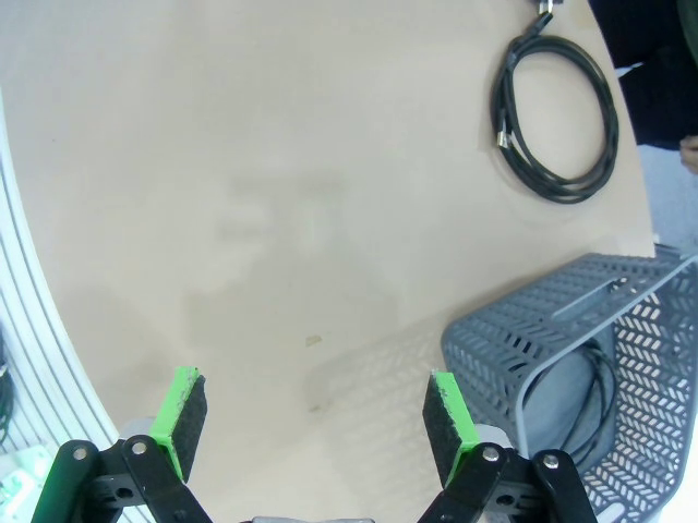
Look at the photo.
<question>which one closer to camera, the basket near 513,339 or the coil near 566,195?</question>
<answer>the basket</answer>
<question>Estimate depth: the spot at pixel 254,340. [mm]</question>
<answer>293 mm</answer>
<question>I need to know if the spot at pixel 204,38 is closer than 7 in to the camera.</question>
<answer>nope</answer>
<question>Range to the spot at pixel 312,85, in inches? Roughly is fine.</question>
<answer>11 in</answer>
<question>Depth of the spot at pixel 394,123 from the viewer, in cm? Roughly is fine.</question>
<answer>29 cm</answer>
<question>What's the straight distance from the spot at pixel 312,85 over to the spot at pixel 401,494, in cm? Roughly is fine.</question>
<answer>37 cm</answer>
